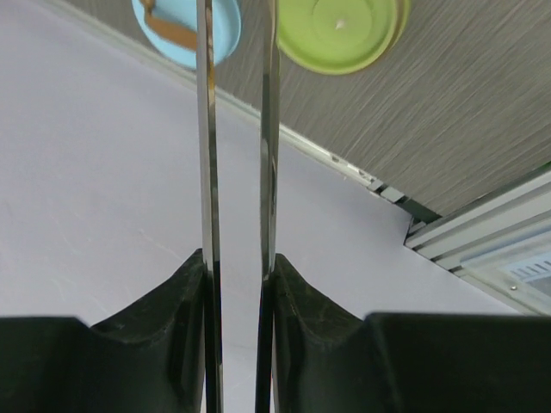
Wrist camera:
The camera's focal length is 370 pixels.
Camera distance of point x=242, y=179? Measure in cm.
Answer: 49
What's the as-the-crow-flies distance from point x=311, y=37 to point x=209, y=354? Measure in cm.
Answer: 28
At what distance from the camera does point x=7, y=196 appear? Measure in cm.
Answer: 38
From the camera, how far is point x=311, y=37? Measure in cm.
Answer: 31
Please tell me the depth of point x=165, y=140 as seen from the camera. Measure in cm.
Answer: 47
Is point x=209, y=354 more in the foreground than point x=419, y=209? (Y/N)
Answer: Y.
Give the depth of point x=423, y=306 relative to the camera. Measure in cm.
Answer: 50
